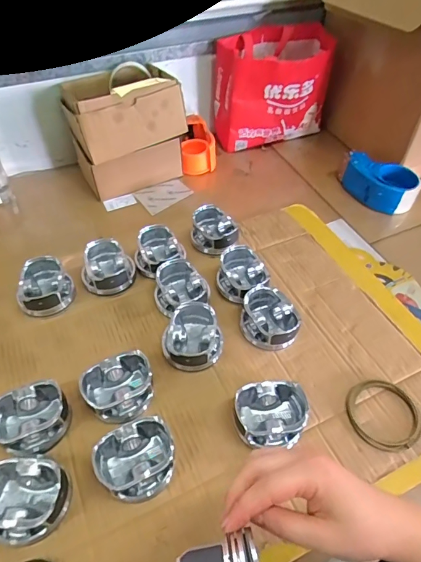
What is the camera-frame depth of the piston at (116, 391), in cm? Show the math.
Opposite edges: (78, 387), (153, 387)
Real span across the line of sight ≈ 9.5 cm
Apparent span = 153 − 78 = 75 px
Focal length ≈ 390 px
Depth = focal length × real span ÷ apparent span = 390 × 9.5 ÷ 75 = 49.4 cm
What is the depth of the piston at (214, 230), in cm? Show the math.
Opposite edges: (212, 204), (212, 256)
Real span across the line of sight ≈ 9.1 cm
Apparent span = 256 − 204 = 52 px
Depth = focal length × real span ÷ apparent span = 390 × 9.1 ÷ 52 = 68.2 cm
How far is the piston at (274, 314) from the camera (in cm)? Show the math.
Opposite edges: (270, 287), (270, 350)
Real span across the line of sight ≈ 9.3 cm
Apparent span = 350 − 287 = 63 px
Depth = focal length × real span ÷ apparent span = 390 × 9.3 ÷ 63 = 57.6 cm
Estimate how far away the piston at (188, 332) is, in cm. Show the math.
Opposite edges: (192, 301), (192, 372)
Real span across the line of sight ≈ 9.8 cm
Apparent span = 372 − 301 = 71 px
Depth = focal length × real span ÷ apparent span = 390 × 9.8 ÷ 71 = 53.8 cm
